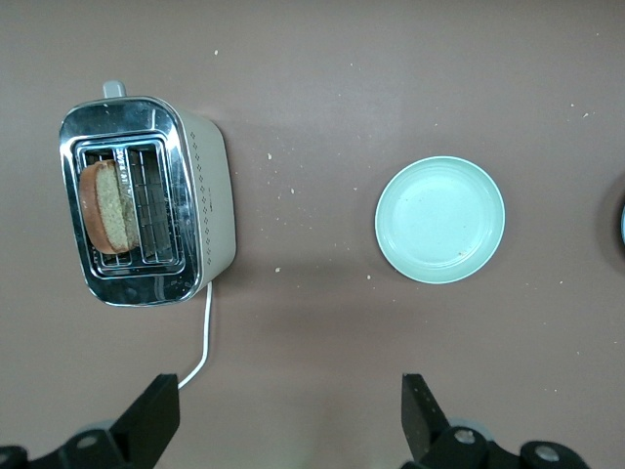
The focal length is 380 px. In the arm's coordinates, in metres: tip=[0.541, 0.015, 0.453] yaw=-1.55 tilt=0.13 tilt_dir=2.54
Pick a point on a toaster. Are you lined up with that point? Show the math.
Toaster: at (168, 151)
Going straight down, the gripper lands at: (329, 223)
Gap right in the image ≈ -0.175 m
Gap up in the image ≈ 0.112 m
Image right, in the arm's axes = (cos(yaw), sin(yaw)) = (cos(-1.55), sin(-1.55)) = (0.021, -1.000)
Image up, in the arm's axes = (-sin(yaw), cos(yaw)) = (1.000, 0.021)
Move = gap right × image right + gap up × image up = -0.175 × (0.021, -1.000) + 0.112 × (1.000, 0.021) = (0.108, 0.177) m
Target = tip + move = (0.541, 0.015) + (0.108, 0.177) = (0.649, 0.192) m
Distance to move = √(0.108² + 0.177²) = 0.207 m
Lined up (within 0.02 m)? 0.207 ≥ 0.02, so no
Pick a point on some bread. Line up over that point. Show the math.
Bread: at (109, 217)
Going straight down, the gripper lands at: (329, 223)
Gap right in the image ≈ -0.234 m
Gap up in the image ≈ 0.042 m
Image right, in the arm's axes = (cos(yaw), sin(yaw)) = (cos(-1.55), sin(-1.55)) = (0.021, -1.000)
Image up, in the arm's axes = (-sin(yaw), cos(yaw)) = (1.000, 0.021)
Move = gap right × image right + gap up × image up = -0.234 × (0.021, -1.000) + 0.042 × (1.000, 0.021) = (0.037, 0.235) m
Target = tip + move = (0.541, 0.015) + (0.037, 0.235) = (0.578, 0.250) m
Distance to move = √(0.037² + 0.235²) = 0.238 m
Lined up to begin with (within 0.02 m)? 0.238 ≥ 0.02, so no
